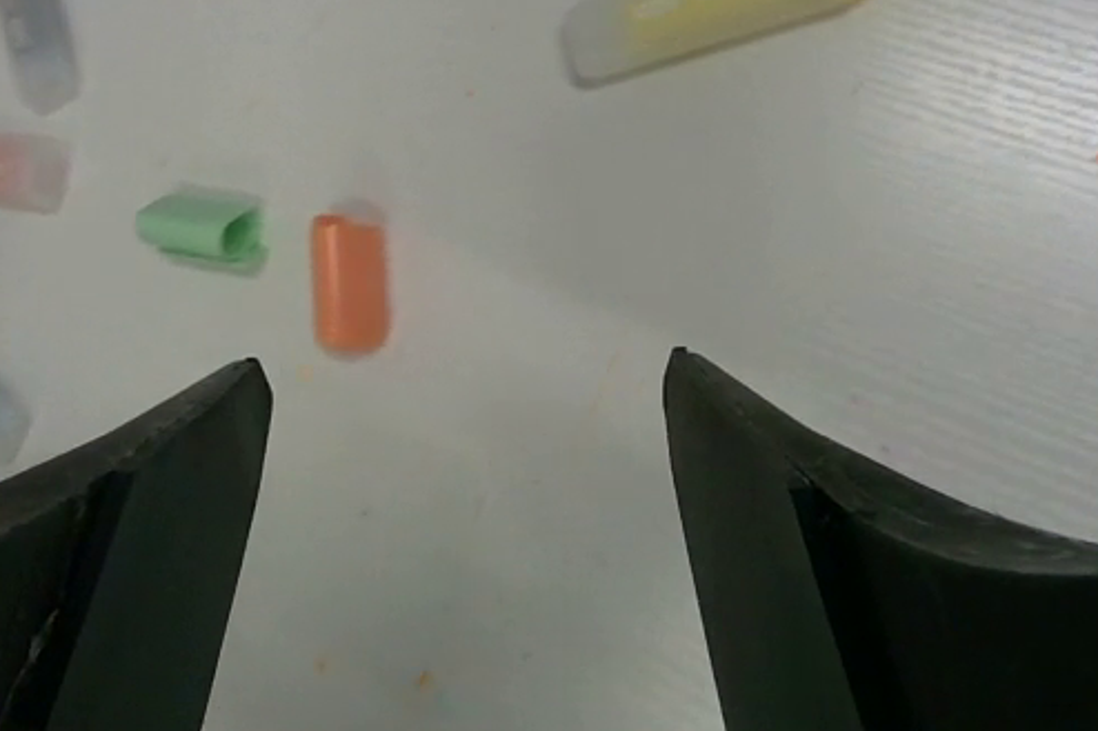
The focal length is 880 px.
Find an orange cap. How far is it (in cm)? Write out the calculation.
Pixel: (350, 247)
Edge pixels: (347, 219), (355, 355)
Size in the image = √((355 - 347)² + (355 - 219)²) = 136 px
Actual size ≈ 4.4 cm
Distance from the camera = focal length · actual size / size in the image = 880 · 4.4 / 136 = 28.5 cm
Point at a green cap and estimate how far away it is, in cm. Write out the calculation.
Pixel: (207, 229)
Edge pixels: (136, 220), (261, 236)
Size in the image = √((261 - 136)² + (236 - 220)²) = 126 px
Actual size ≈ 4.6 cm
Distance from the camera = focal length · actual size / size in the image = 880 · 4.6 / 126 = 32.1 cm
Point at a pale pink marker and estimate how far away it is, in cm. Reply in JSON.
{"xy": [5, 169], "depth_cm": 34.9}
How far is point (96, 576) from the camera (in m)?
0.09
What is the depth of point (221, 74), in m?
0.33
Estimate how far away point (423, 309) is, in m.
0.29
